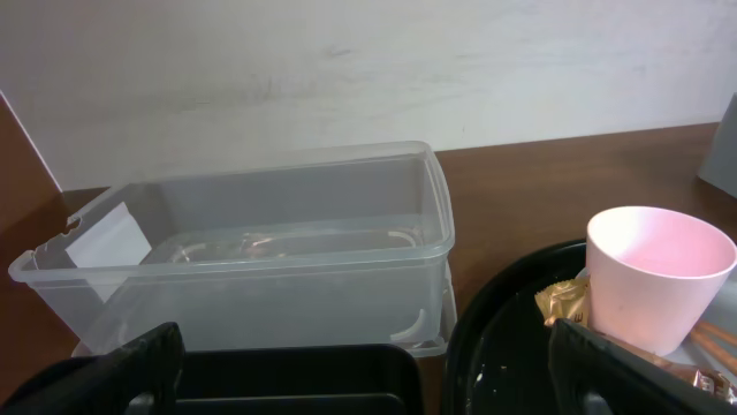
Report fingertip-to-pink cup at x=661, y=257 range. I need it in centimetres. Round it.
25 centimetres
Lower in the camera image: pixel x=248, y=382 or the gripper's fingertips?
pixel x=248, y=382
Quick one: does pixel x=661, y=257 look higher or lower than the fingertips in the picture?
higher
